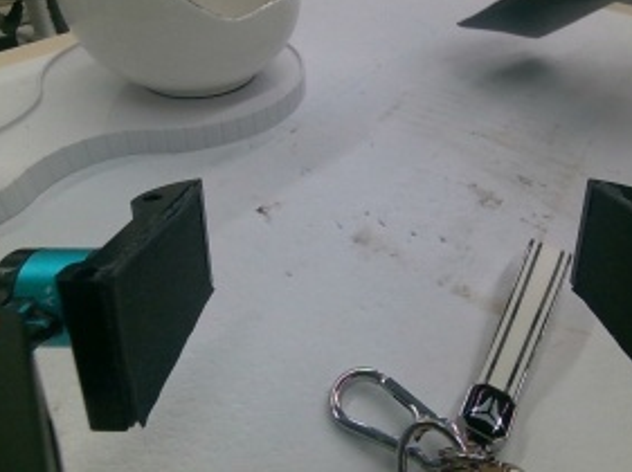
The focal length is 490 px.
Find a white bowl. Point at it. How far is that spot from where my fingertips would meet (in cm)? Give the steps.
Where the fingertips would meet: at (390, 234), depth ≈ 11.4 cm
White bowl: at (178, 1), depth ≈ 23.1 cm
Forward = object depth - fingertip depth = 23.1 - 11.4 = 11.7 cm
Right of the fingertips ≈ -9.0 cm
Down from the fingertips ≈ -10.3 cm
Total distance = sqrt(forward^2 + right^2 + down^2) = sqrt(11.7^2 + (-9.0)^2 + (-10.3)^2) = 18.0 cm
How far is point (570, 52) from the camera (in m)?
0.43
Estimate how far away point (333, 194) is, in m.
0.25
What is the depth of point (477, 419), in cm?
15.7
